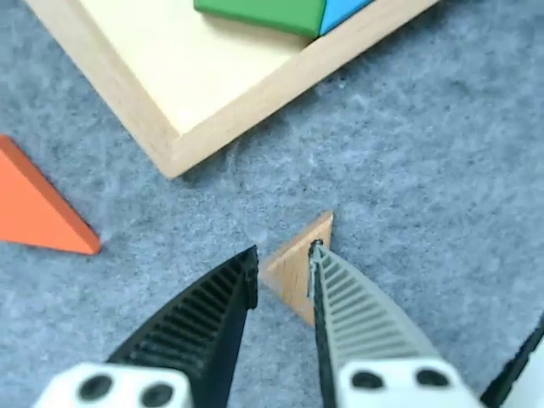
Based on this photo, what's the distance between the surface at x=471, y=41 and the surface at x=272, y=254? Answer in inches. Return JSON.
Answer: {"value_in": 3.7}
Based on this photo, what's the distance between the surface at x=133, y=99 and the surface at x=119, y=322? Answer in inches. Return JSON.
Answer: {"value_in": 3.4}
Based on this photo, what's the distance between the surface at x=177, y=40 and the surface at x=517, y=366? Answer in inches. Return JSON.
Answer: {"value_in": 7.1}
How far from the camera would you say the surface at x=471, y=41 is? Answer in inches. Return JSON.
Answer: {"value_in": 4.7}
Figure out whether the surface at x=133, y=99 or the surface at x=517, y=366 is nearer the camera. Return JSON.
Answer: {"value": "surface at x=133, y=99"}
depth of the surface at x=130, y=223
Answer in inches. Return JSON.
Answer: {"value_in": 5.4}
is the surface at x=119, y=322 closer than 4 inches to the camera
Return JSON.
Answer: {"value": false}
